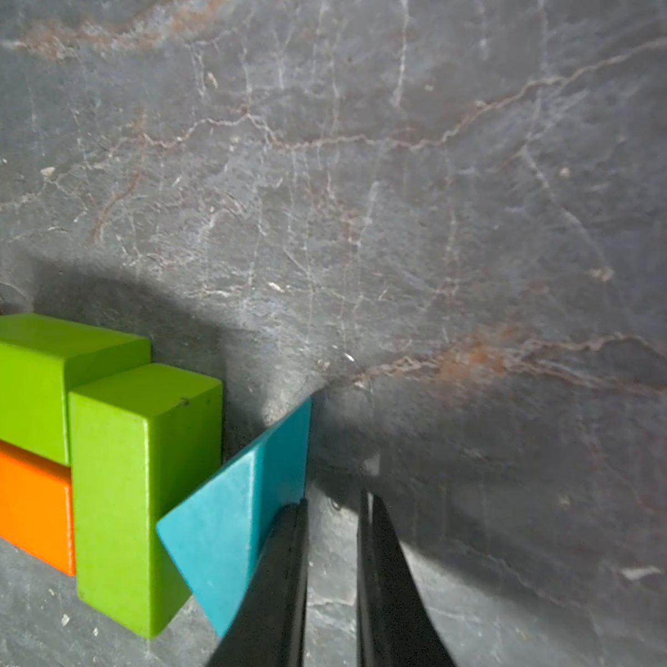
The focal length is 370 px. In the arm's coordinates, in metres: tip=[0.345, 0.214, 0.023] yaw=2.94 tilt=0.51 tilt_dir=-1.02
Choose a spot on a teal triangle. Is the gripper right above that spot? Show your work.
Teal triangle: pixel (234, 518)
Spot straight below the gripper: (356, 507)
Gap right in the image ≈ -0.019 m
Gap up in the image ≈ 0.011 m, after correcting for the viewing angle (in raw pixels, the point is below the landing spot)
Image right, in the arm's axes = (cos(yaw), sin(yaw)) = (cos(2.94), sin(2.94)) = (-0.980, 0.200)
Image up, in the arm's axes = (-sin(yaw), cos(yaw)) = (-0.200, -0.980)
Move = gap right × image right + gap up × image up = -0.019 × (-0.980, 0.200) + 0.011 × (-0.200, -0.980) = (0.016, -0.015) m
Goal = tip + move = (0.345, 0.214) + (0.016, -0.015) = (0.361, 0.199) m
Distance to move = √(0.016² + (-0.015)²) = 0.022 m
Lined up (within 0.02 m)? 0.022 ≥ 0.02, so no
